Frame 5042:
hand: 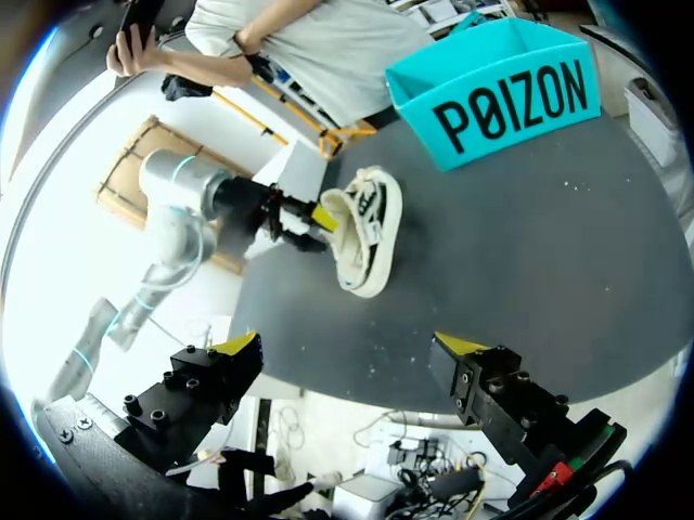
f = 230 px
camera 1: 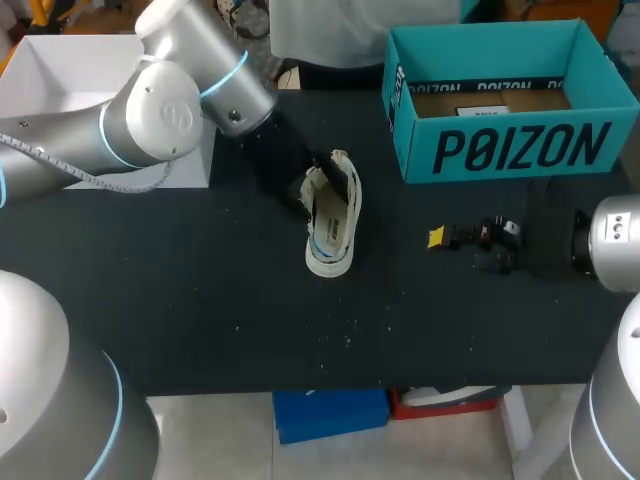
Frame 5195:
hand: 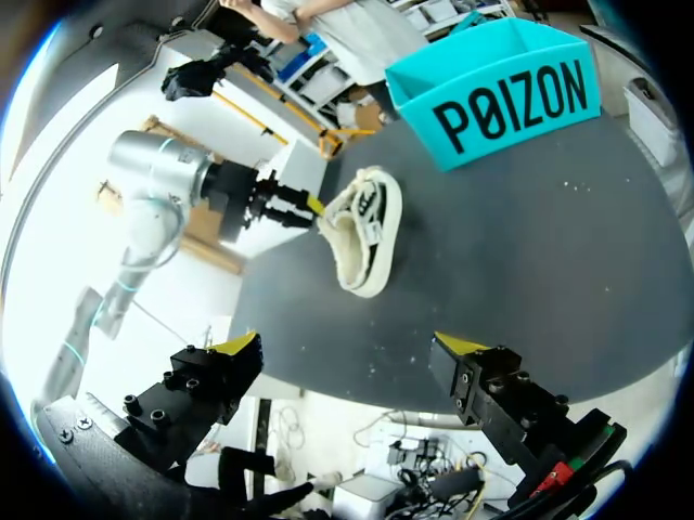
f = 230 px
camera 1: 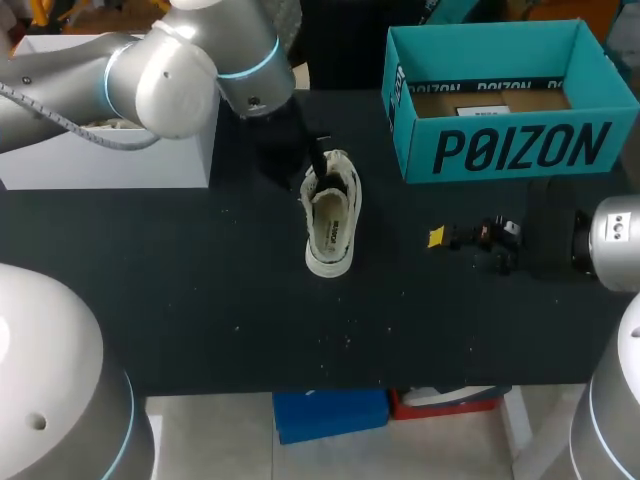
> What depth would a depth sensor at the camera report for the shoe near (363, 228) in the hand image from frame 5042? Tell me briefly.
35.1 cm from the camera.
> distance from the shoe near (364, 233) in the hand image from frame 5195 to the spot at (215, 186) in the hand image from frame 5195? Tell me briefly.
My estimate is 23.3 cm.
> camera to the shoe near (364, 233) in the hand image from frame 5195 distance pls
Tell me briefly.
The depth is 35.0 cm.
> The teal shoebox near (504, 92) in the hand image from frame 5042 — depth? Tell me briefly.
It's roughly 21.1 cm from the lens.
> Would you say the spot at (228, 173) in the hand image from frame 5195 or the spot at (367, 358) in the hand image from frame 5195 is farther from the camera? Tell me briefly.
The spot at (367, 358) in the hand image from frame 5195 is deeper.
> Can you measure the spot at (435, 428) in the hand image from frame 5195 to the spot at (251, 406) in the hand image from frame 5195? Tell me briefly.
Looks like 143.1 cm.
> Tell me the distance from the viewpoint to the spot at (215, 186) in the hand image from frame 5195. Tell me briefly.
Depth: 27.1 cm.
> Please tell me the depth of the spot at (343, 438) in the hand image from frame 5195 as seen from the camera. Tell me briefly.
Close to 98.6 cm.
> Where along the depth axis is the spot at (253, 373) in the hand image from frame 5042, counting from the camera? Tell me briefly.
Close to 9.6 cm.
